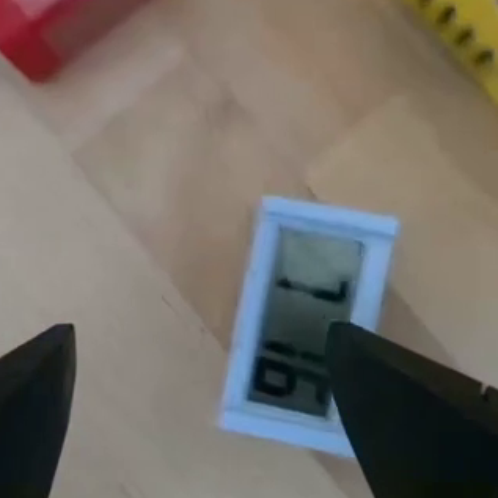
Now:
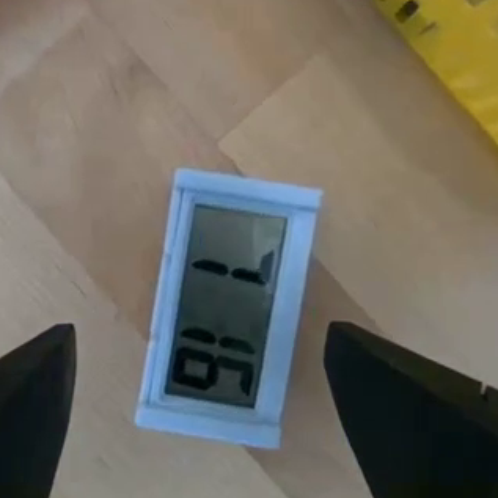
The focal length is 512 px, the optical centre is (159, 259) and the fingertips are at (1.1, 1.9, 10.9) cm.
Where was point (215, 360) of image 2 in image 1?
[293, 372]
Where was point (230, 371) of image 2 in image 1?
[307, 382]
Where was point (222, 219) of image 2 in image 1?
[305, 242]
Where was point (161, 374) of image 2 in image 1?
[243, 382]
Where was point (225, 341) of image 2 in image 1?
[305, 355]
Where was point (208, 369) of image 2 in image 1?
[287, 380]
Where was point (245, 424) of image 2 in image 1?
[316, 431]
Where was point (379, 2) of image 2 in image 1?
[456, 51]
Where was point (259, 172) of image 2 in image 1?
[339, 200]
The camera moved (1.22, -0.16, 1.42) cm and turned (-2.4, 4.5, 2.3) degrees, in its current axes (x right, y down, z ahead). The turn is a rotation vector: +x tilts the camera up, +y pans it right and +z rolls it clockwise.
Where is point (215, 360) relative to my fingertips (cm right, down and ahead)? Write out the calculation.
Same point in image 1: (293, 372)
Lens distortion: small
With the camera's turn undone = (293, 372) rotated by (2.4, -4.5, -2.3) degrees = (254, 343)
Shift in x = 254 − 215 = 39 px
Pixels from centre = 254 − 159 = 95 px
Depth = (focal length × move right − pixels from centre × move ahead) ÷ shift = (512 × 1.22 − 95 × 1.42) ÷ 39 = (624.64 − 134.9) ÷ 39 = 489.74 ÷ 39 = 12.6 cm
Right of the camera = (x − centre x) × depth ÷ focal length = (215 − 159) × 12.6 ÷ 512 = 1.4 cm
Down from the camera = (y − centre y) × depth ÷ focal length = (360 − 259) × 12.6 ÷ 512 = 2.5 cm
Offset = (right, down, depth) − fingertips = (1.4, 2.5, 12.6) − (1.1, 1.9, 10.9) = (0.3, 0.6, 1.7) cm
If I closed now, would that point be between the fingertips? maybe
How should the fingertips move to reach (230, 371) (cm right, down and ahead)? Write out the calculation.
Same point in image 1: (307, 382)
Lens distortion: small
With the camera's turn undone = (307, 382) rotated by (2.4, -4.5, -2.3) degrees = (267, 352)
Shift in x = 267 − 230 = 37 px
Pixels from centre = 267 − 159 = 108 px
Depth = (focal length × move right − pixels from centre × move ahead) ÷ shift = (512 × 1.22 − 108 × 1.42) ÷ 37 = (624.64 − 153.36) ÷ 37 = 471.28 ÷ 37 = 12.7 cm
Right of the camera = (x − centre x) × depth ÷ focal length = (230 − 159) × 12.7 ÷ 512 = 1.8 cm
Down from the camera = (y − centre y) × depth ÷ focal length = (371 − 259) × 12.7 ÷ 512 = 2.8 cm
Offset = (right, down, depth) − fingertips = (1.8, 2.8, 12.7) − (1.1, 1.9, 10.9) = (0.7, 0.9, 1.8) cm
If I closed now, would that point be between the fingertips? maybe
